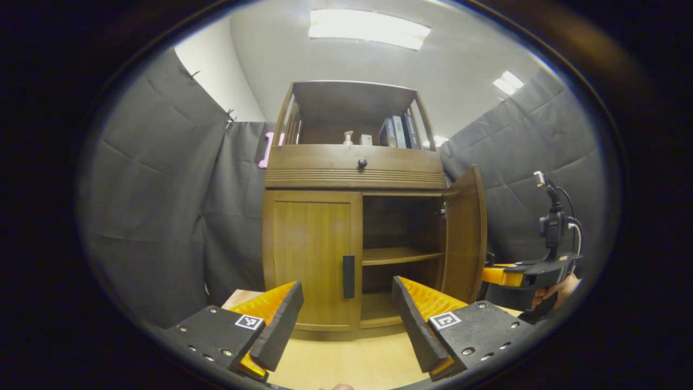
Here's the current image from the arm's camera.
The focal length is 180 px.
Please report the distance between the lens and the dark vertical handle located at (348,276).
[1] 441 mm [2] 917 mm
1
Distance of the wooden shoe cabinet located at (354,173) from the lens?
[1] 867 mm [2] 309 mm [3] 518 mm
3
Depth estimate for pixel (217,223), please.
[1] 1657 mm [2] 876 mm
2
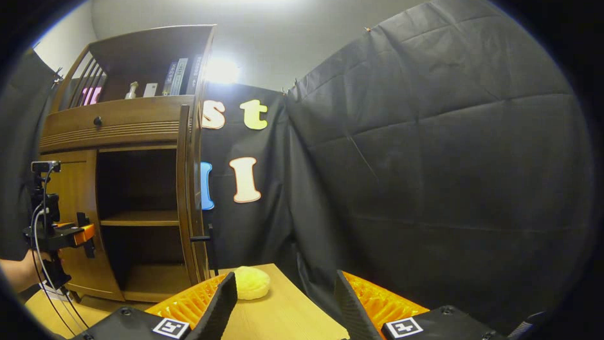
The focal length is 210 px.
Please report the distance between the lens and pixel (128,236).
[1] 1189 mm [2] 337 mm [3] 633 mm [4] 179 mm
3
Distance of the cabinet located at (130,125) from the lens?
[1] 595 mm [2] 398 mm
2
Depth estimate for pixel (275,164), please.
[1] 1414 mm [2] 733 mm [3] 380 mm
1
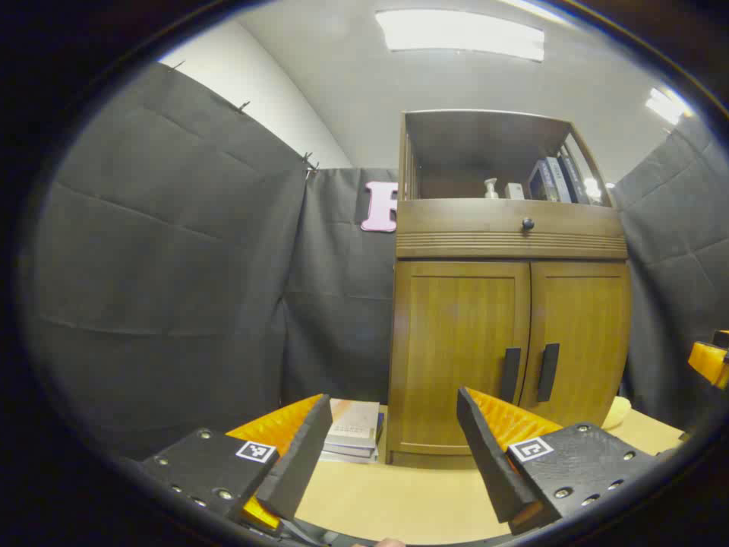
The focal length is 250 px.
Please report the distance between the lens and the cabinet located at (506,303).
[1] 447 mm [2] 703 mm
1
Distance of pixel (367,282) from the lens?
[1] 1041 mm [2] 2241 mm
1
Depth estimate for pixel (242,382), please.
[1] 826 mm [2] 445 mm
1
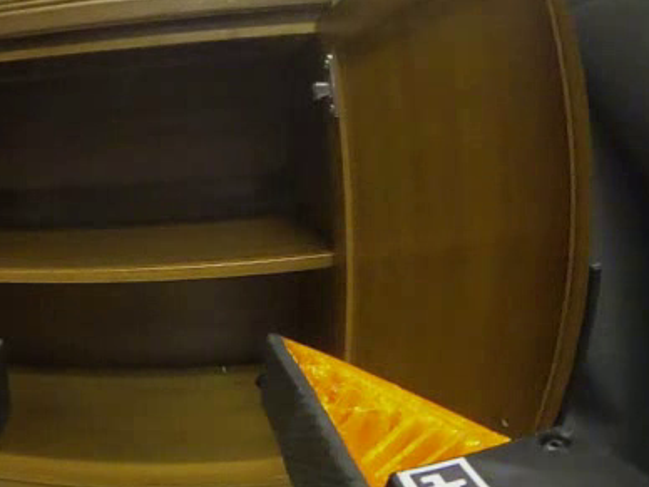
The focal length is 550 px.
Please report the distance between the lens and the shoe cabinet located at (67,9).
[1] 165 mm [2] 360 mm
2
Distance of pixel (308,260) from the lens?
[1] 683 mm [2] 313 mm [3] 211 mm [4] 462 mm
4
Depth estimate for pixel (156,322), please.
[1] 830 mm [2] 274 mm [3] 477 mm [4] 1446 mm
1
